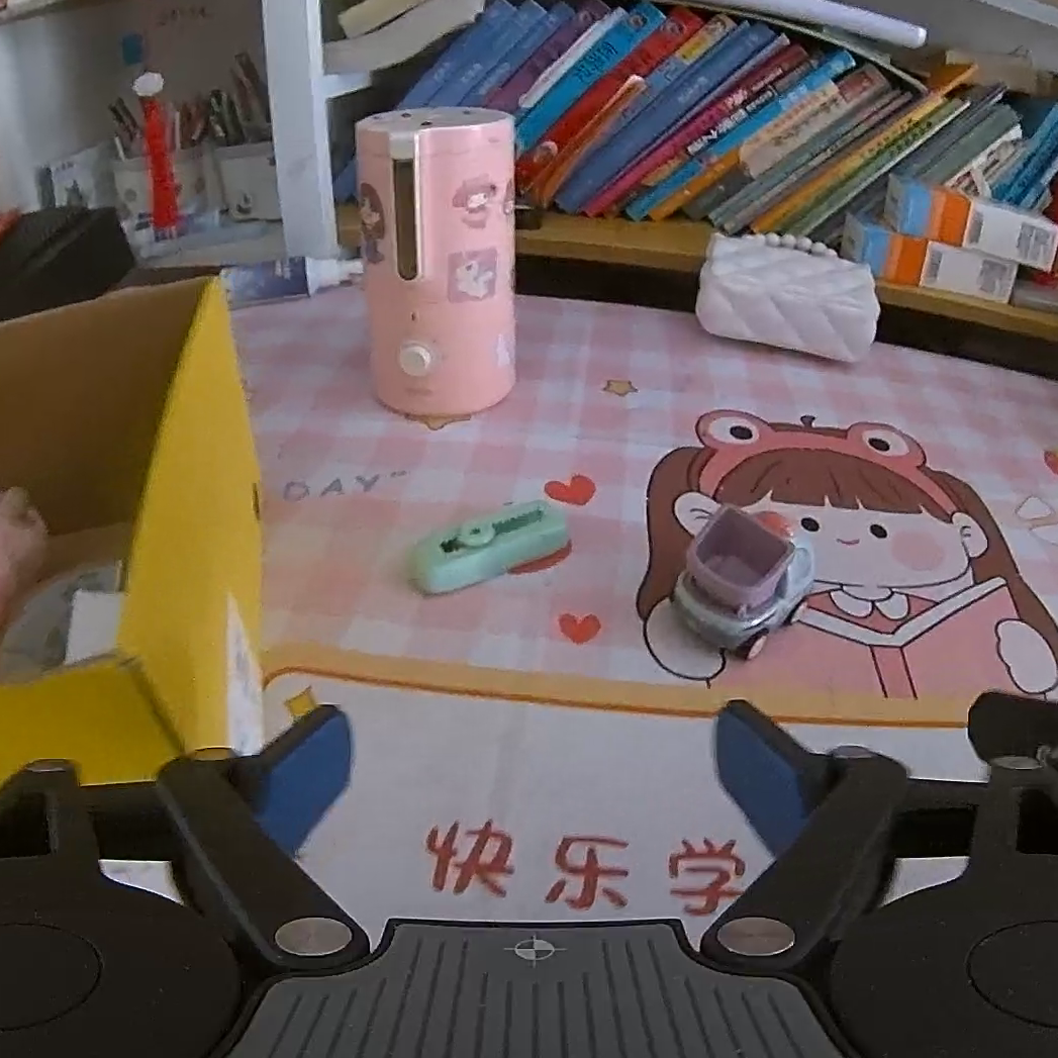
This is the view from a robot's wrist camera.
Question: If the box drawn around the mint-green flat gadget is expanded until it covers the white quilted purse too, which vertical edge of the box stays where it was, the right or left one?
Answer: left

Question: Which has less clearance from the photo's top edge, the white quilted purse or the mint-green flat gadget?
Answer: the white quilted purse

Question: If a vertical line is drawn on the image halfway between the mint-green flat gadget and the white quilted purse, is the mint-green flat gadget to its left or right?
Answer: left

